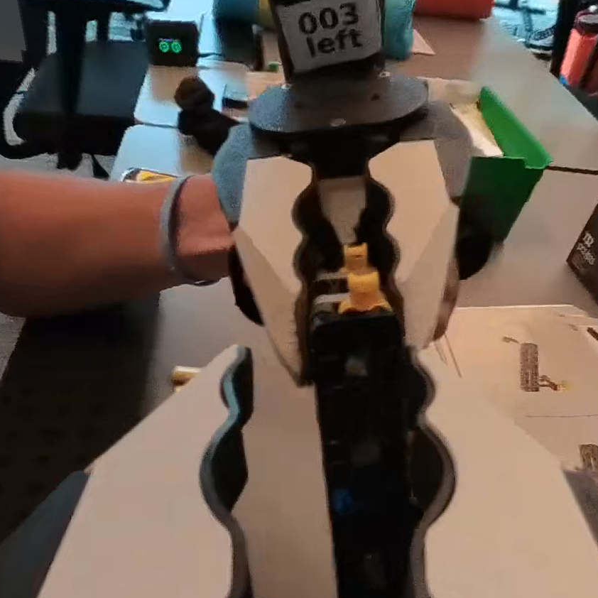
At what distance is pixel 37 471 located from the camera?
0.350 metres

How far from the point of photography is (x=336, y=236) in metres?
0.240

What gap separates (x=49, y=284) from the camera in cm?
43.3

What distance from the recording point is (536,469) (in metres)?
0.088

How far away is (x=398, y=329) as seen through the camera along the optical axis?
0.146m

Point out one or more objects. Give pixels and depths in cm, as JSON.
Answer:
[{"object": "open booklet", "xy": [576, 395], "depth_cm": 48.2}, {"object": "green bin", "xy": [509, 167], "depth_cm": 62.0}]

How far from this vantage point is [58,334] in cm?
45.4

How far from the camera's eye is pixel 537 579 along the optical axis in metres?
0.067

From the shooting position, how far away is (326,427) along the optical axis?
14.7 cm
